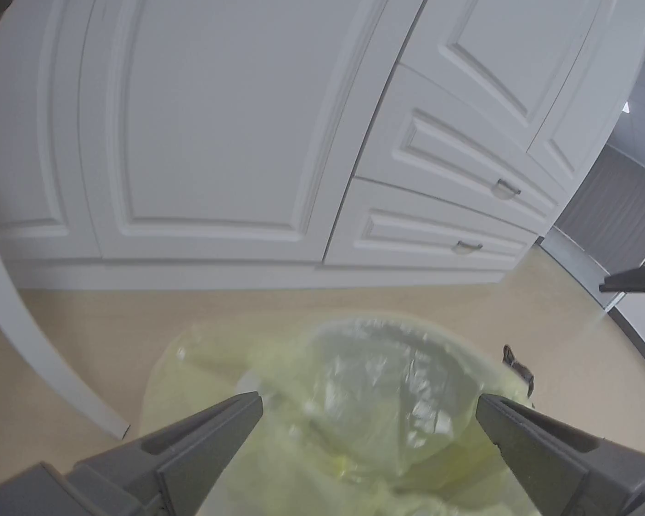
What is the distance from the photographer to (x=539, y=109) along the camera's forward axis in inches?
13.33

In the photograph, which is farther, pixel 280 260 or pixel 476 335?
pixel 476 335

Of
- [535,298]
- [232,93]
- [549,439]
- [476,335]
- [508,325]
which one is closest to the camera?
[549,439]

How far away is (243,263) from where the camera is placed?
441mm

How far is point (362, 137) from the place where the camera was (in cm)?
33.7

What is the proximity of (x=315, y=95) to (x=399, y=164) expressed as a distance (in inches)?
6.92

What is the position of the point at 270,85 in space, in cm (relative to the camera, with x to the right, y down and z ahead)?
(-7.2, -21.5, 26.7)

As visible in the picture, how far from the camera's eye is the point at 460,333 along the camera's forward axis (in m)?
0.522

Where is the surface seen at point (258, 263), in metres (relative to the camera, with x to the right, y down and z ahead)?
(-0.120, 0.010, 0.451)

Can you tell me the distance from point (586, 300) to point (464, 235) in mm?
1741

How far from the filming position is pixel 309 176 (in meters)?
0.361

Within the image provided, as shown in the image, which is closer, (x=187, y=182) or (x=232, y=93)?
(x=232, y=93)

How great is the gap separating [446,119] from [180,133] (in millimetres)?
395

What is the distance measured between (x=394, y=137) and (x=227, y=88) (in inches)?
9.63

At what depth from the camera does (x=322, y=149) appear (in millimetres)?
338

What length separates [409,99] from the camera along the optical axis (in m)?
0.307

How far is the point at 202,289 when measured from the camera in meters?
0.455

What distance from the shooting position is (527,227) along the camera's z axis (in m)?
0.594

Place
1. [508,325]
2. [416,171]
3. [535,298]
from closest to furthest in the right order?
[416,171] < [508,325] < [535,298]

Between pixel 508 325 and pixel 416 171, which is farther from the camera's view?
pixel 508 325

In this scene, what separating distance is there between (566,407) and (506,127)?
0.747 metres

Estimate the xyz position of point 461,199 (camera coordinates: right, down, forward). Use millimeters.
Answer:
(296, -134, 456)

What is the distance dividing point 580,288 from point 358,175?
2271 millimetres
